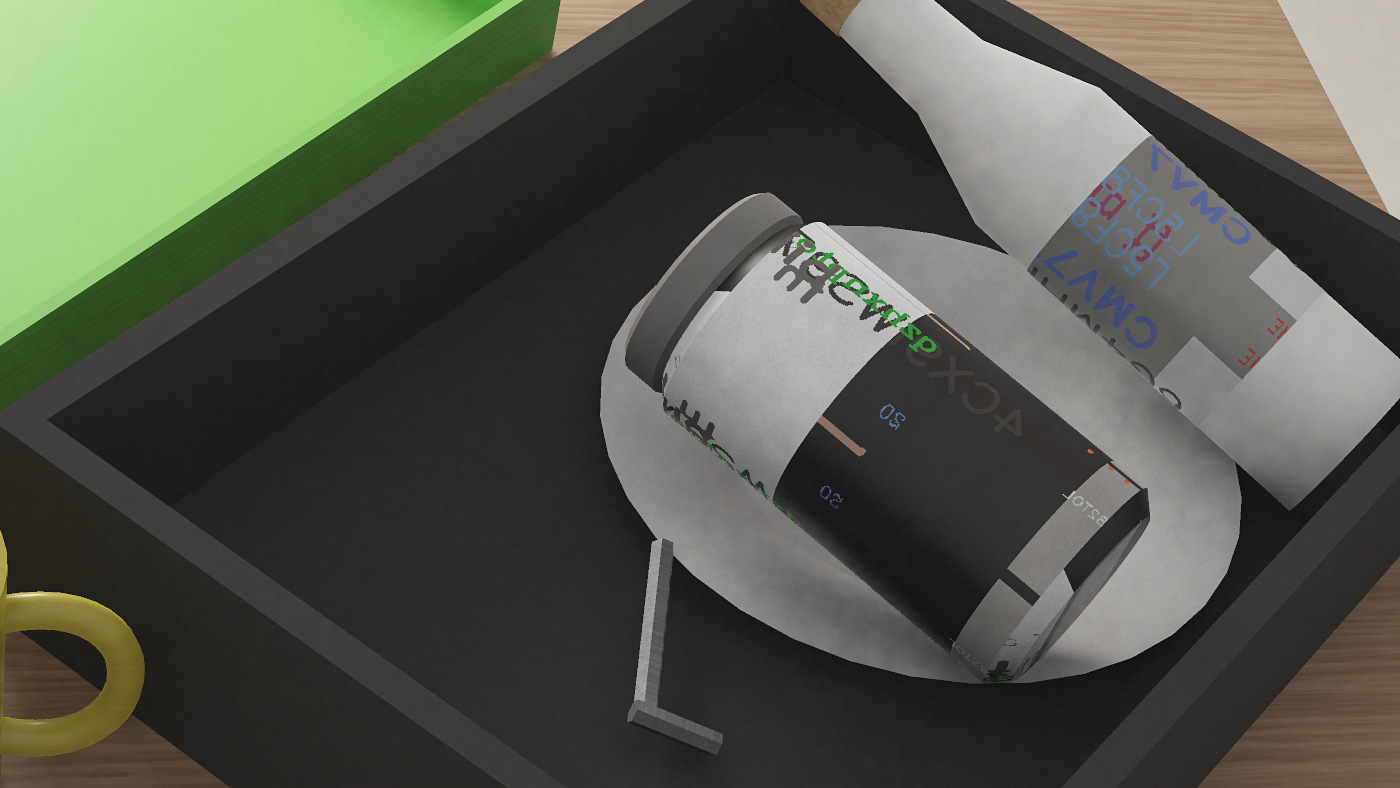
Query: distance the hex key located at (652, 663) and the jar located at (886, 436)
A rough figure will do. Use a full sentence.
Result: Measured point to point, the hex key located at (652, 663) and the jar located at (886, 436) are 10 cm apart.
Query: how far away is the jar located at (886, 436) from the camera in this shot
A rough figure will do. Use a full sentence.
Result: Along the camera's viewing axis, the jar located at (886, 436) is 88 cm out.
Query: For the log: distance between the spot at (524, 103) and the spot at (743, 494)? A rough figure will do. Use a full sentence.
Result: The distance from the spot at (524, 103) to the spot at (743, 494) is 14 cm.
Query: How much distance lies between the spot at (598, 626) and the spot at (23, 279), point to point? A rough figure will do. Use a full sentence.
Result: The spot at (598, 626) and the spot at (23, 279) are 23 cm apart.
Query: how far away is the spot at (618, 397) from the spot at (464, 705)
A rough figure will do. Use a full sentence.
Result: Taking depth into account, the spot at (464, 705) and the spot at (618, 397) are 13 cm apart.
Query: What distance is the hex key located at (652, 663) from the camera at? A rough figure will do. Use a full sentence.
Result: Along the camera's viewing axis, the hex key located at (652, 663) is 90 cm out.
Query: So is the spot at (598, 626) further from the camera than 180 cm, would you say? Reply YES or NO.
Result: NO
